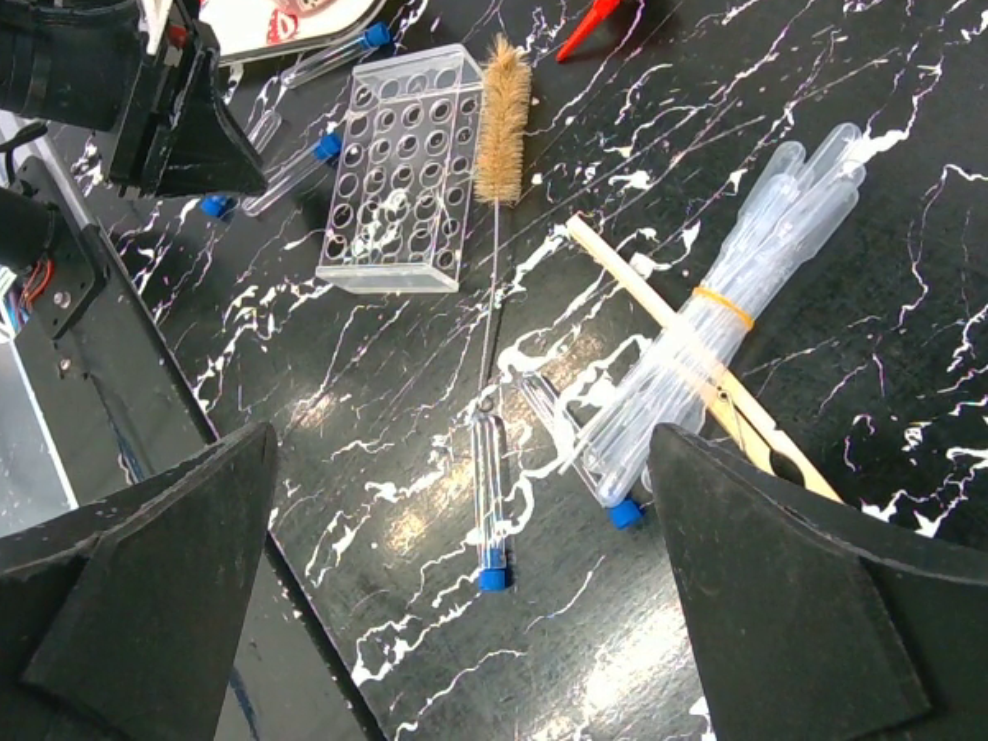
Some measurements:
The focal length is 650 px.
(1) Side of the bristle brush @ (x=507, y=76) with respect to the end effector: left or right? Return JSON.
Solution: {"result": "right"}
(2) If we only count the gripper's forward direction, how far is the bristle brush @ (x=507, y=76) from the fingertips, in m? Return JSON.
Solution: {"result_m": 0.261}
